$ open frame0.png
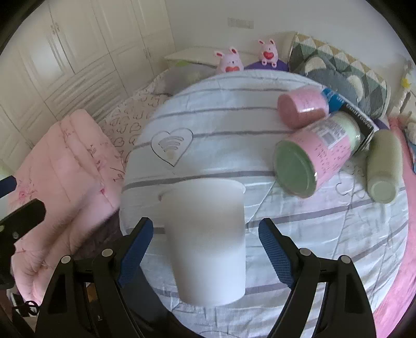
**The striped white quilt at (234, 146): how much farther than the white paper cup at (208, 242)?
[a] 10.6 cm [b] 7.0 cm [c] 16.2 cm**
a

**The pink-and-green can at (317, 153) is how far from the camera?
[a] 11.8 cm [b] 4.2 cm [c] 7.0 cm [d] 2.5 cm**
a

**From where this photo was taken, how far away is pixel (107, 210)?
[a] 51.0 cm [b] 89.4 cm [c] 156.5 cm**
a

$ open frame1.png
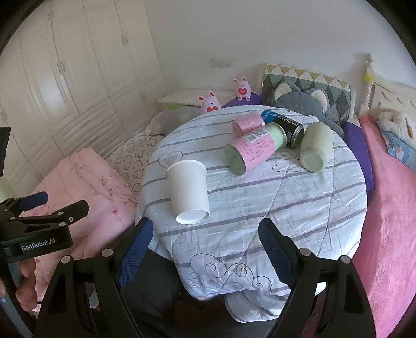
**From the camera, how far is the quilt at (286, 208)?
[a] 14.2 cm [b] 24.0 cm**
b

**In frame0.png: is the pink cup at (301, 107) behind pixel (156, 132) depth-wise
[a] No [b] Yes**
a

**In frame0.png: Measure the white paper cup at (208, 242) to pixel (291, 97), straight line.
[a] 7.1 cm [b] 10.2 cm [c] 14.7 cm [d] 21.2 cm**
d

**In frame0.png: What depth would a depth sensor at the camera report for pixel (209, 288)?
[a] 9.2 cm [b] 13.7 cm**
a

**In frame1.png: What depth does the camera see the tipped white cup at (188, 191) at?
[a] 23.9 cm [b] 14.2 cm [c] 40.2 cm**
a

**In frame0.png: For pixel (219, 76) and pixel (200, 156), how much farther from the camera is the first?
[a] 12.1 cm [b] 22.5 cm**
a

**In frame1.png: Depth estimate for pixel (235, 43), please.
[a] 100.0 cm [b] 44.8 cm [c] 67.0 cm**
a

